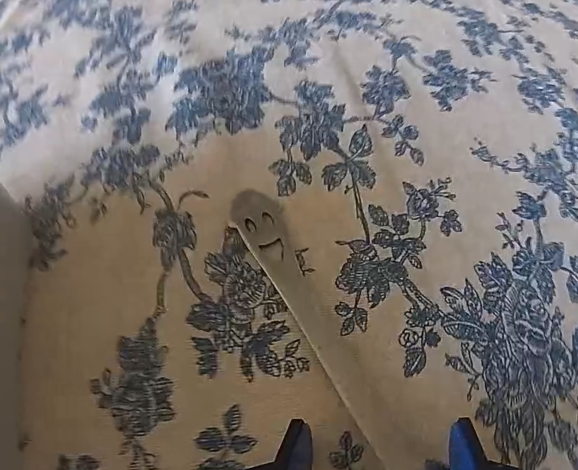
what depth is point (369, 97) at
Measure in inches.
~7.9 inches.

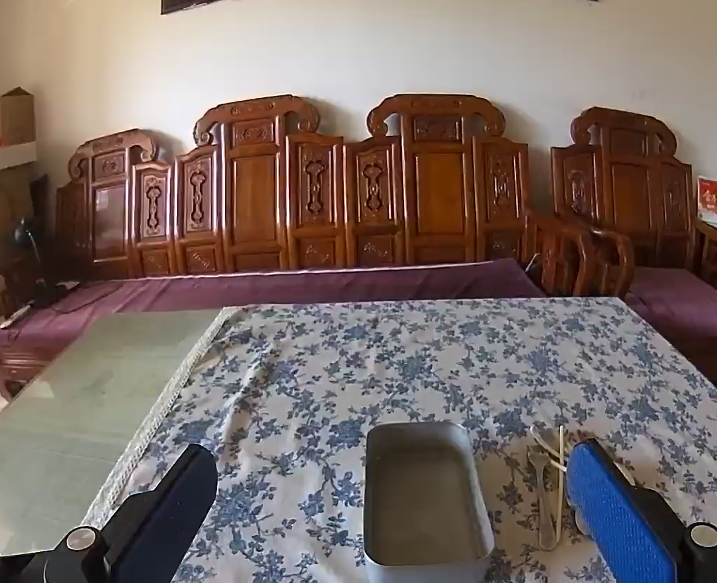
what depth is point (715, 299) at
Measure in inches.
~44.6 inches.

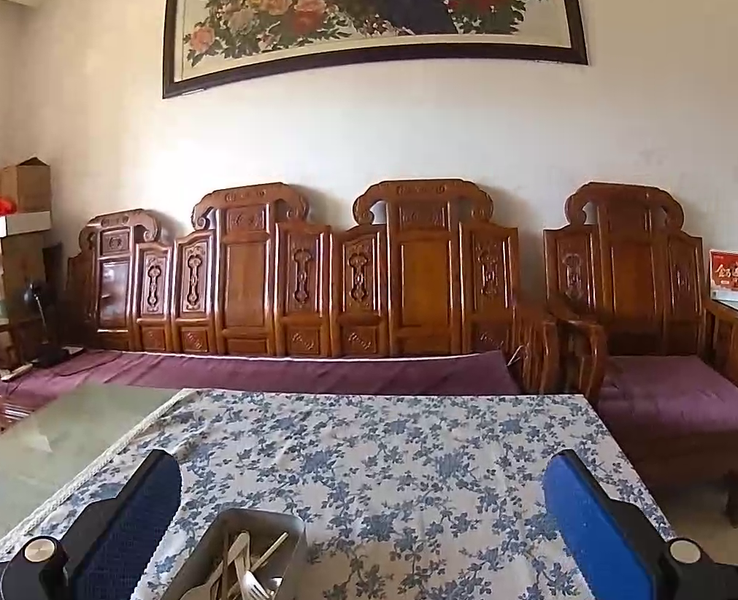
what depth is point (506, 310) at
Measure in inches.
~62.3 inches.

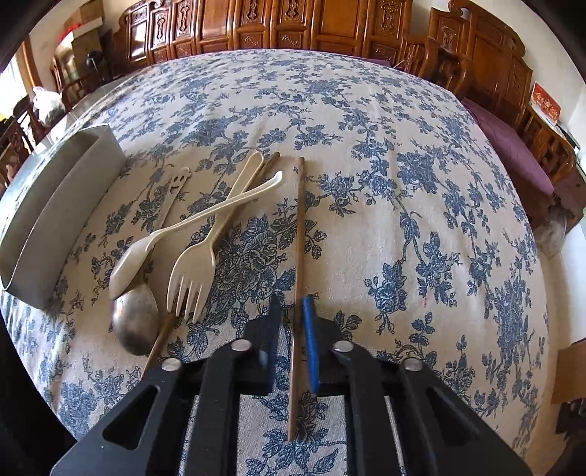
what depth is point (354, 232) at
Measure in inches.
~6.1 inches.

